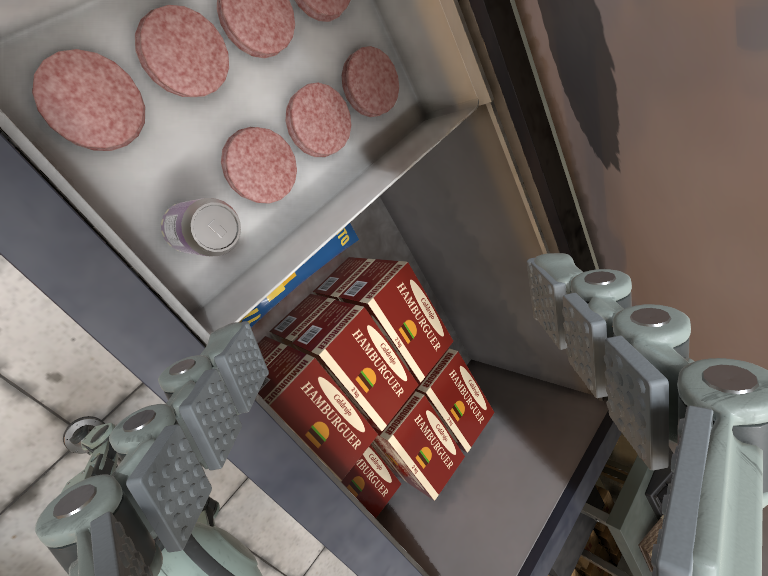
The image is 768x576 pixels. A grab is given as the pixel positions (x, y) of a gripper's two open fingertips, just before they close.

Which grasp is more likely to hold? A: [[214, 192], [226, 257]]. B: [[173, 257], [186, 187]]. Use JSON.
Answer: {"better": "A", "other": "slips"}

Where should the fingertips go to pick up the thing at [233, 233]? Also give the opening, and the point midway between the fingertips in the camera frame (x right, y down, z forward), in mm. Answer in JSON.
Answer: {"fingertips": [[202, 189], [208, 264]], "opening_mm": 86, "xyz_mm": [-207, -70, 518]}

